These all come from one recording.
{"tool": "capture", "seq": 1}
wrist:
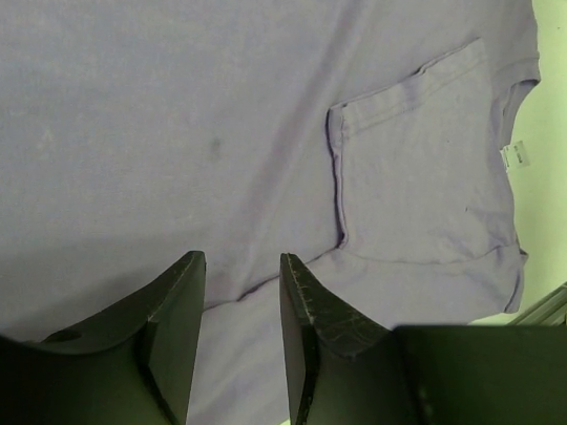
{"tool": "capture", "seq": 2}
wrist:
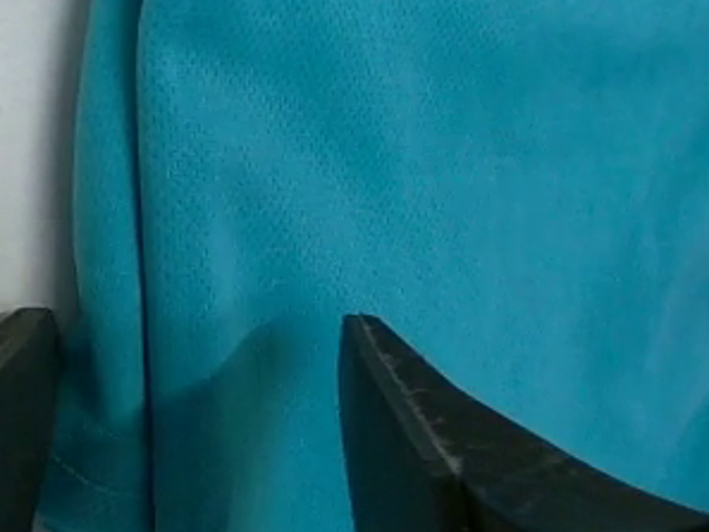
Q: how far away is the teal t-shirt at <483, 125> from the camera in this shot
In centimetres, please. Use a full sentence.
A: The picture puts the teal t-shirt at <483, 125> at a depth of 20.9 centimeters.
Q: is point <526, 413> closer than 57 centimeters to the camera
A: yes
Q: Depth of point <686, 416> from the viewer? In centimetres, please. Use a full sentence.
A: Relative to the camera, point <686, 416> sits at a depth of 32.0 centimeters.
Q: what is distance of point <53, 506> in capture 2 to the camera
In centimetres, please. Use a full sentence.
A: Point <53, 506> in capture 2 appears at a camera distance of 14.9 centimeters.
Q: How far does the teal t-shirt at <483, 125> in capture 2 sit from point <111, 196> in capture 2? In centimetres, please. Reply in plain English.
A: Straight-line distance, point <111, 196> in capture 2 to the teal t-shirt at <483, 125> in capture 2: 9.7 centimeters.
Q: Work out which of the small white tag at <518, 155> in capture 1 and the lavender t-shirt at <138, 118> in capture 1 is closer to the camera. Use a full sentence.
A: Of the small white tag at <518, 155> in capture 1 and the lavender t-shirt at <138, 118> in capture 1, nearest the camera position is the lavender t-shirt.
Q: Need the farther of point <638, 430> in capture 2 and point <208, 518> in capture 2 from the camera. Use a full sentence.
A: Ranking point <638, 430> in capture 2 and point <208, 518> in capture 2 by depth, the farther comes out as point <638, 430> in capture 2.
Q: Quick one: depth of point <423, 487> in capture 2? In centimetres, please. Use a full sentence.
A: Along the camera's viewing axis, point <423, 487> in capture 2 is 8.3 centimeters out.
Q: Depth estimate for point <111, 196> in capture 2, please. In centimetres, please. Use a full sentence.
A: The z-distance from the camera to point <111, 196> in capture 2 is 14.0 centimeters.
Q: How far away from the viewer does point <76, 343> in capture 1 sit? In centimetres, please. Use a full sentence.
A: The depth of point <76, 343> in capture 1 is 6.5 centimeters.
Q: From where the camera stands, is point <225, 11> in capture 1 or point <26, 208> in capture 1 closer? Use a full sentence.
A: Of point <26, 208> in capture 1 and point <225, 11> in capture 1, the one nearer the lens is point <26, 208> in capture 1.
